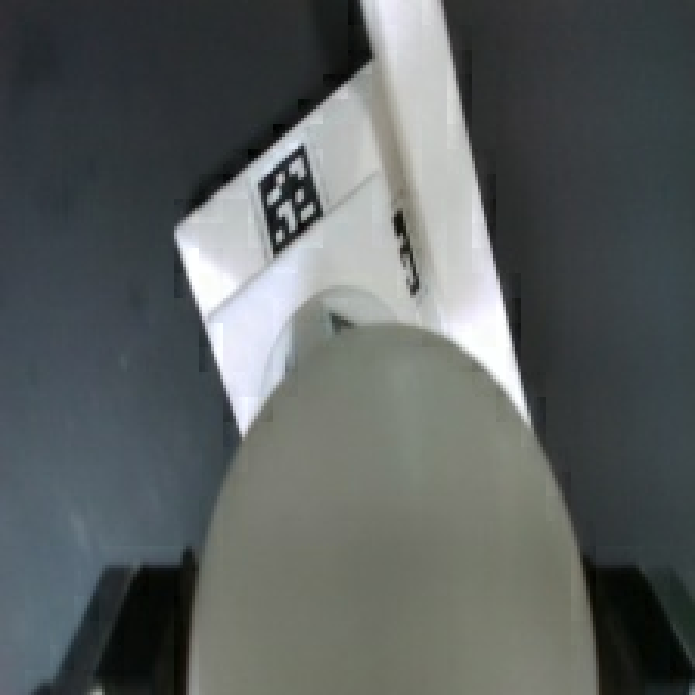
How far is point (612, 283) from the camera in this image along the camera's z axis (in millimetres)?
215

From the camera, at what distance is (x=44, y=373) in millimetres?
197

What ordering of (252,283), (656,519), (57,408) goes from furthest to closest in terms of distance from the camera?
1. (656,519)
2. (57,408)
3. (252,283)

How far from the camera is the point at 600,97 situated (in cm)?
20.3

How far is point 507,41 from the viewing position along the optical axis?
196 millimetres

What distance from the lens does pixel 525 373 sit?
0.22 m

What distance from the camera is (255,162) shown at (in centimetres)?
18.3

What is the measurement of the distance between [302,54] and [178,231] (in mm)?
60

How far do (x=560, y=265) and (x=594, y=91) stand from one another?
4.2 centimetres

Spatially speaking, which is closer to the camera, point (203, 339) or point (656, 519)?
point (203, 339)

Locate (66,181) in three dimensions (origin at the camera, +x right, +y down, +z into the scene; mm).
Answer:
(-109, -34, 187)

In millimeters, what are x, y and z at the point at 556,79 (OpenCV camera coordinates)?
(83, -60, 200)

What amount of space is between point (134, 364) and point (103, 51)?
0.07m

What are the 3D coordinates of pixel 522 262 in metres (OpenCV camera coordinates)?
(0.073, -0.019, 0.210)

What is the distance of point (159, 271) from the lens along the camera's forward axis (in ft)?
0.64

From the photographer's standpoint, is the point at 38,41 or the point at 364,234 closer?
the point at 364,234

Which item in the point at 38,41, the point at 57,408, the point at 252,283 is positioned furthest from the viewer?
the point at 57,408

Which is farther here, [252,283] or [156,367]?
[156,367]

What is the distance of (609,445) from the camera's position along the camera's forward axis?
227 mm

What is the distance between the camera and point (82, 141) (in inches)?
7.30

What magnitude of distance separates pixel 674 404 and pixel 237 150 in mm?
206

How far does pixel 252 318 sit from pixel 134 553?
0.11 metres
